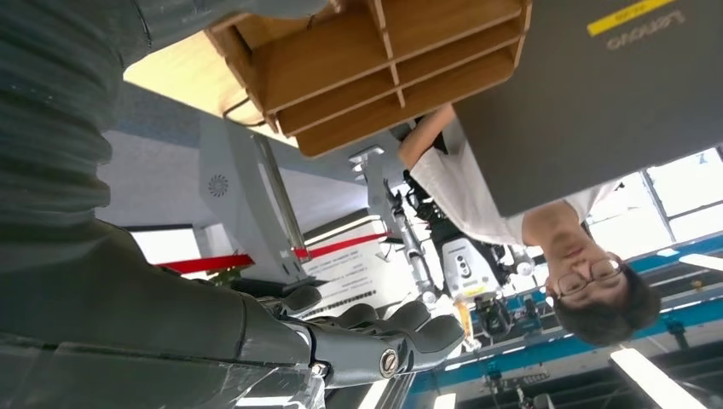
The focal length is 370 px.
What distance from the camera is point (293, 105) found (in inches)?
11.90

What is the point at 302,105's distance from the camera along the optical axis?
0.989ft
